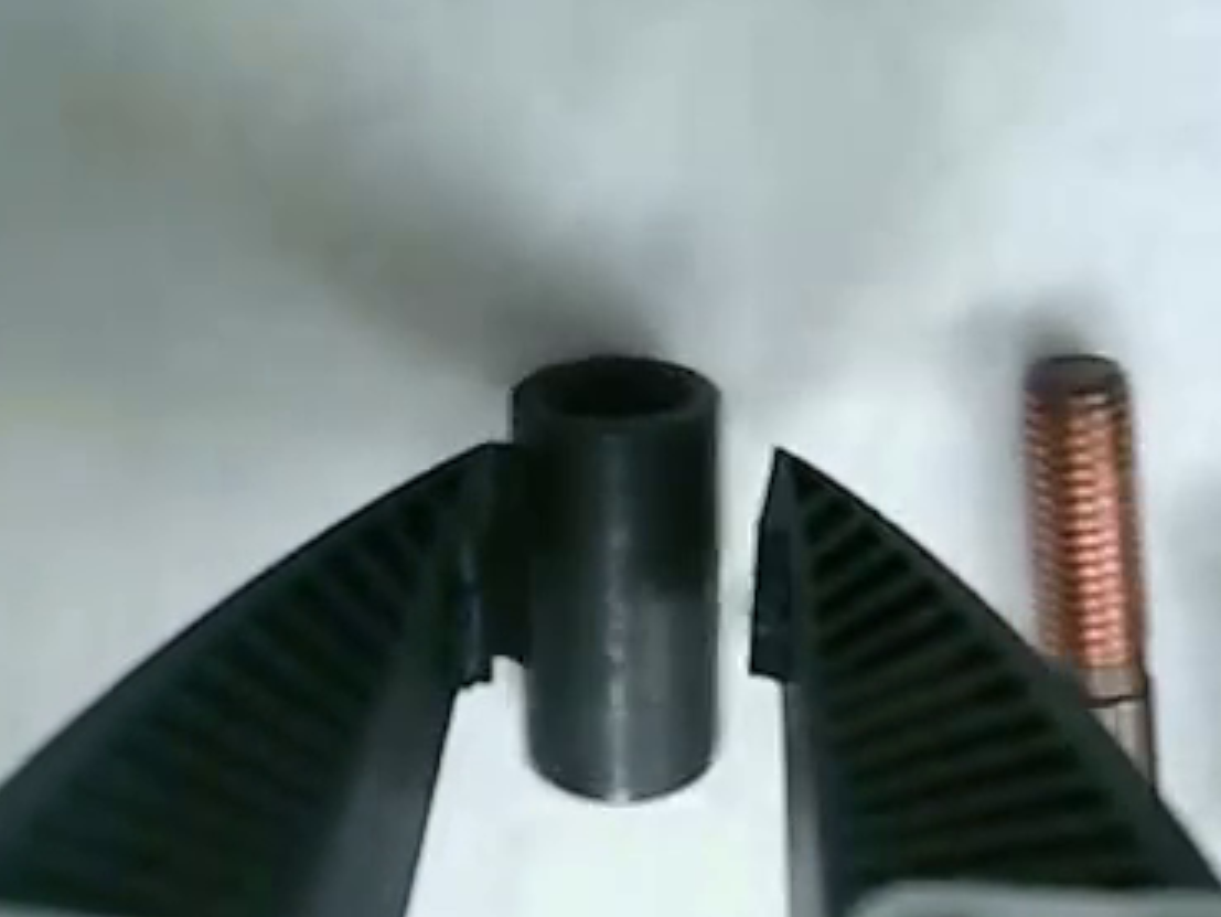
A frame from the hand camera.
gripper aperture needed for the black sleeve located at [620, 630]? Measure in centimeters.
The black sleeve located at [620, 630]: about 1.6 cm.
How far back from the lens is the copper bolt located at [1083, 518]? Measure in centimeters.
Around 13.6 cm.
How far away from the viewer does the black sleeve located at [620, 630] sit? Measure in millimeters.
That's 125 mm.
